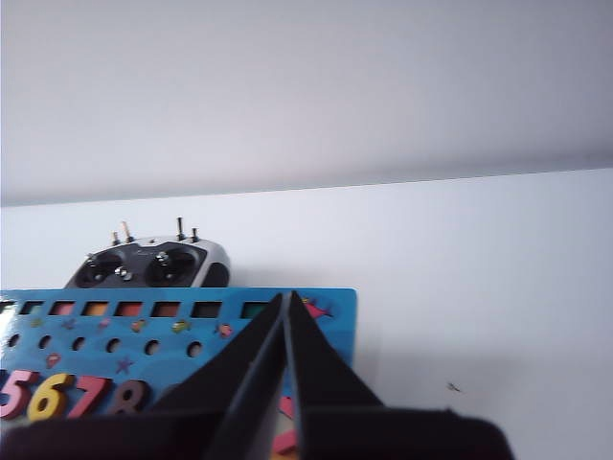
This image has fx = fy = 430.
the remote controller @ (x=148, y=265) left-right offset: Left by 6.0 in
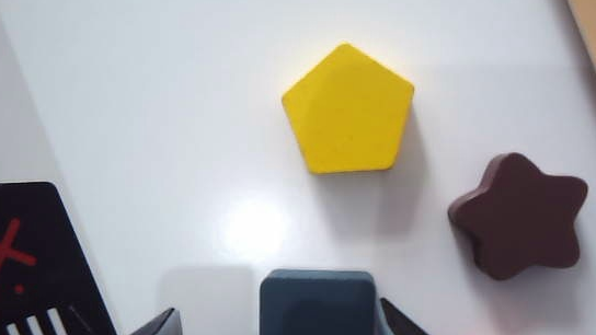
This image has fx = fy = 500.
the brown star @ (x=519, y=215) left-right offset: Right by 2.5 in
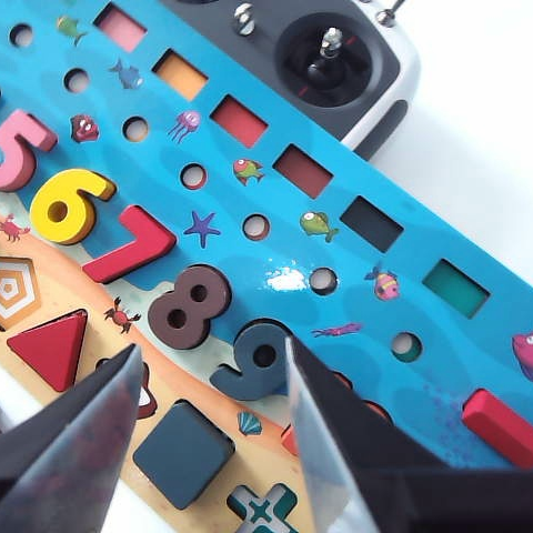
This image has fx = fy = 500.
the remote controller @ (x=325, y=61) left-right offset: Right by 2.0 in
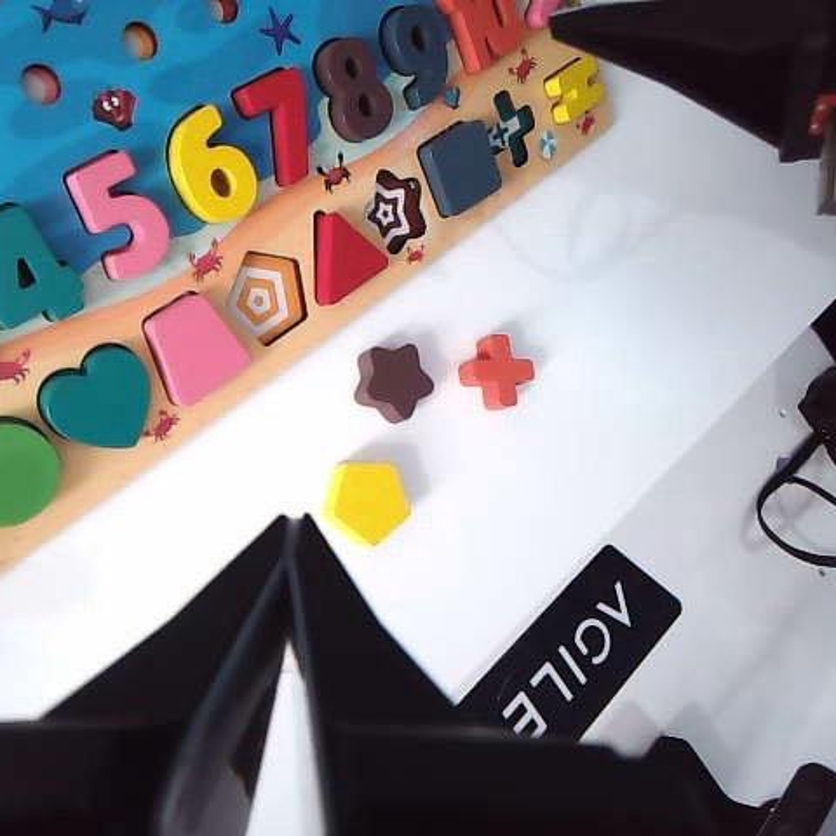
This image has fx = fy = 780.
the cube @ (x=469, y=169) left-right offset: Right by 2.2 in
